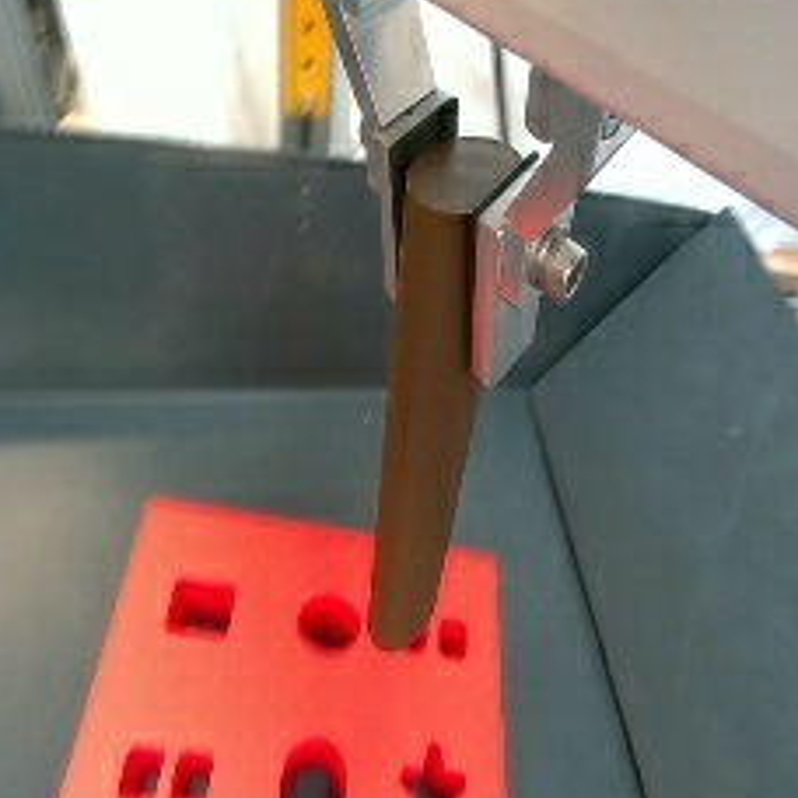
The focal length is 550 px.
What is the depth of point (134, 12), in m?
0.41
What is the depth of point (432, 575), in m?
0.20
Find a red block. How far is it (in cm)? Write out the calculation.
Location: (243, 715)
Edge pixels: (96, 686), (498, 686)
Apparent span = 498 − 96 = 402 px
Real span ≈ 22.5 cm
Distance from the camera = focal length × real span ÷ apparent span = 550 × 22.5 ÷ 402 = 30.8 cm
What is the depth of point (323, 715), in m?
0.30
